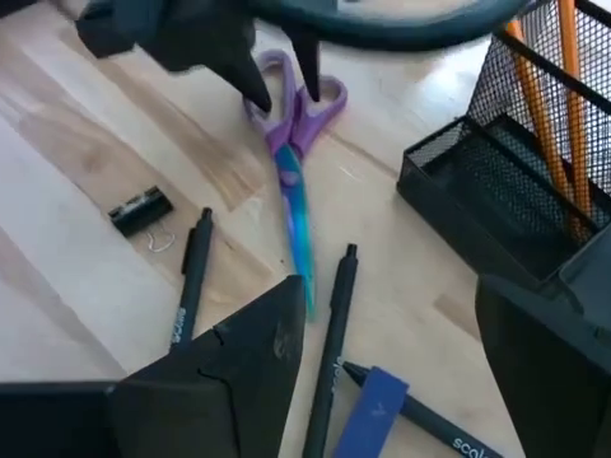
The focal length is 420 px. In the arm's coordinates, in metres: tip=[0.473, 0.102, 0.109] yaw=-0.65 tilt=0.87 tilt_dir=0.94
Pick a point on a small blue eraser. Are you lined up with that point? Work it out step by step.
Small blue eraser: at (378, 406)
Spot straight below the gripper: (388, 373)
Gap right in the picture ≈ -0.006 m
Gap up in the picture ≈ -0.016 m
Picture right, in the arm's axes = (cos(yaw), sin(yaw)) = (cos(-0.65), sin(-0.65)) = (0.796, -0.605)
Picture up, in the arm's axes = (-sin(yaw), cos(yaw)) = (0.605, 0.796)
Move = gap right * picture right + gap up * picture up = -0.006 * (0.796, -0.605) + (-0.016) * (0.605, 0.796) = (-0.014, -0.009) m
Target = tip + move = (0.473, 0.102) + (-0.014, -0.009) = (0.459, 0.093) m
Distance to move = sqrt((-0.014)^2 + (-0.009)^2) = 0.017 m
Lined up (within 0.02 m)? 0.017 < 0.02, so yes
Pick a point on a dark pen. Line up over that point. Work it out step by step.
Dark pen: at (423, 417)
Spot straight below the gripper: (388, 373)
Gap right in the picture ≈ 0.016 m
Gap up in the picture ≈ -0.021 m
Picture right, in the arm's axes = (cos(yaw), sin(yaw)) = (cos(-0.65), sin(-0.65)) = (0.796, -0.605)
Picture up, in the arm's axes = (-sin(yaw), cos(yaw)) = (0.605, 0.796)
Move = gap right * picture right + gap up * picture up = 0.016 * (0.796, -0.605) + (-0.021) * (0.605, 0.796) = (0.000, -0.026) m
Target = tip + move = (0.473, 0.102) + (0.000, -0.026) = (0.473, 0.076) m
Distance to move = sqrt(0.000^2 + (-0.026)^2) = 0.026 m
Lined up before moving (within 0.02 m)? 0.026 >= 0.02, so no
